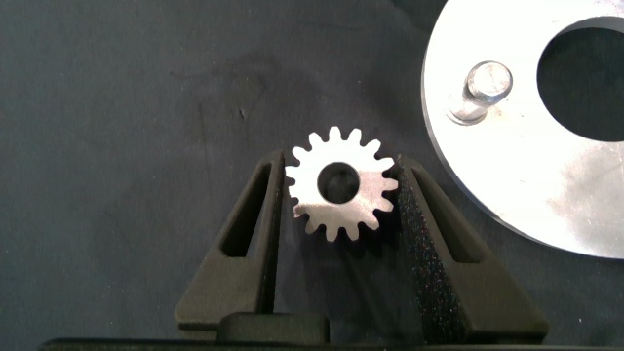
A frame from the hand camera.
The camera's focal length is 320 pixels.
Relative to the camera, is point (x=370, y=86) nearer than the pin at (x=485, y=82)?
No.
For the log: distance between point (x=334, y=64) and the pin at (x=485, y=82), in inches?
2.6
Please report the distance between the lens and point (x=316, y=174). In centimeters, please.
12.1
